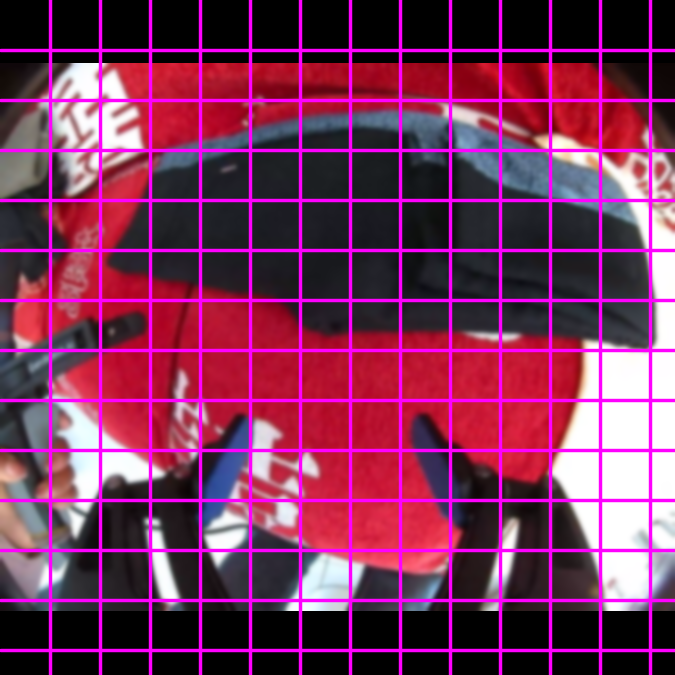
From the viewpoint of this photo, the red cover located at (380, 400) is 17.1 cm away.
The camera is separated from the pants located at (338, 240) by 17.8 cm.
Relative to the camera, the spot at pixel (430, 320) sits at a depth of 15.6 cm.
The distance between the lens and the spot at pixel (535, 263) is 12.1 cm.
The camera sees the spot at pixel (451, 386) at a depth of 15.9 cm.
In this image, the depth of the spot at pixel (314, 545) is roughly 20.2 cm.
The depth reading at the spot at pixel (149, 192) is 23.1 cm.
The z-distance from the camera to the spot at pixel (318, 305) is 17.6 cm.
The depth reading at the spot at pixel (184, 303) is 21.7 cm.
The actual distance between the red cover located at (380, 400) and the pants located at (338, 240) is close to 11.8 cm.
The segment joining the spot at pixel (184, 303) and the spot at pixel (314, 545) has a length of 26.7 cm.
